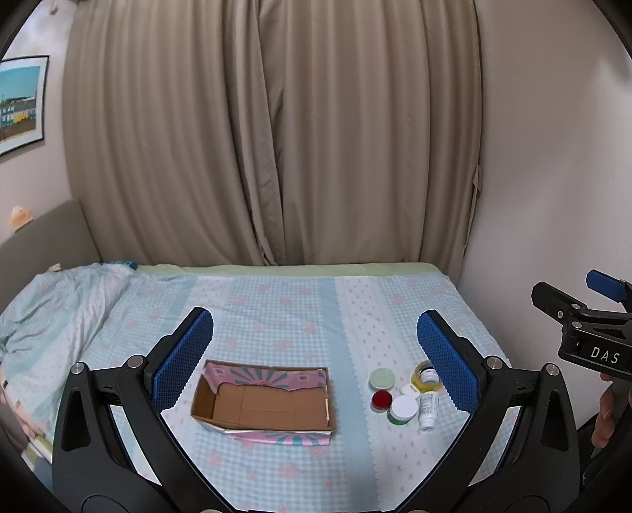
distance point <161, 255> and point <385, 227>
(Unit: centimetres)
roughly 109.4 cm

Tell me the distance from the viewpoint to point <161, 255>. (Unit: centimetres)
roughly 106.1 cm

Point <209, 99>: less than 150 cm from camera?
yes

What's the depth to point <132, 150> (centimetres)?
roughly 81.6 cm

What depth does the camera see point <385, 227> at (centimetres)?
roughly 100.4 cm

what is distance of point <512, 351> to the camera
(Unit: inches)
roughly 24.4 in

